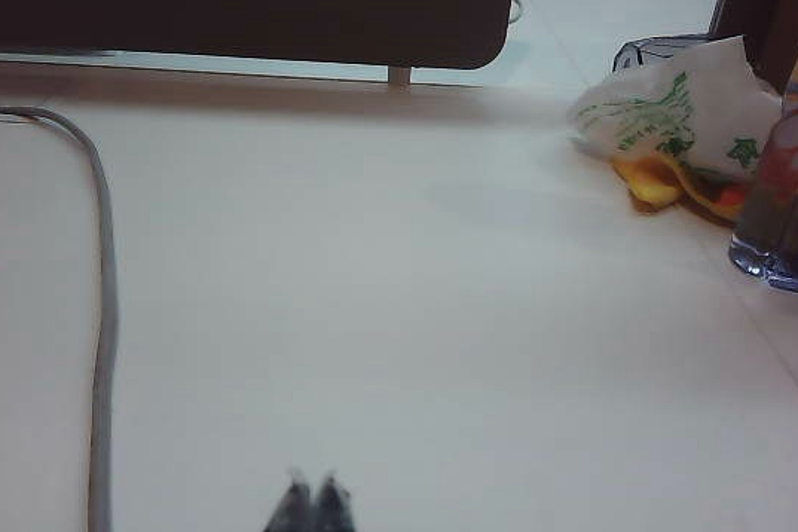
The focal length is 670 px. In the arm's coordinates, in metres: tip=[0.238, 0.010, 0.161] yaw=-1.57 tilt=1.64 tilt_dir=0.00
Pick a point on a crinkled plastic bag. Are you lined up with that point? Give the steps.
Crinkled plastic bag: pixel (699, 109)
Spot straight below the gripper: below the image
Error right in the image ≈ 0.220 m
Error up in the image ≈ 0.384 m
Image right, in the arm's axes = (cos(yaw), sin(yaw)) = (cos(-1.57), sin(-1.57)) = (0.001, -1.000)
Image up, in the arm's axes = (-sin(yaw), cos(yaw)) = (1.000, 0.001)
Move = error right * image right + error up * image up = 0.220 * (0.001, -1.000) + 0.384 * (1.000, 0.001) = (0.384, -0.220) m
Target = tip + move = (0.238, 0.010) + (0.384, -0.220) = (0.622, -0.210) m
Distance to move = sqrt(0.384^2 + (-0.220)^2) = 0.443 m
Lined up (within 0.02 m)? 0.443 >= 0.02, so no
